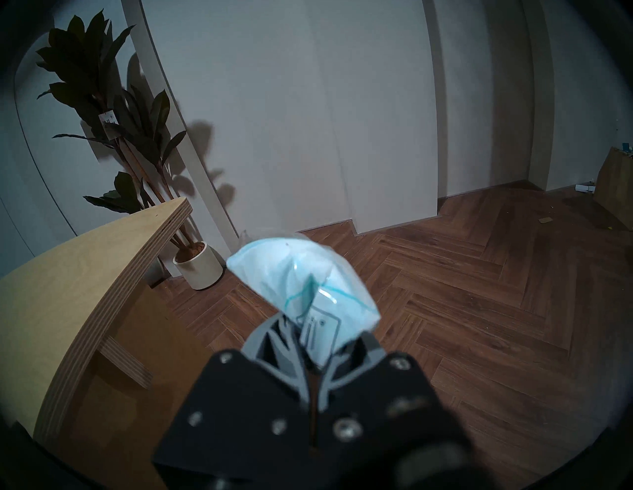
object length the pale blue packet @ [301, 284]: 0.059m.
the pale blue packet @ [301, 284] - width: 0.035m.
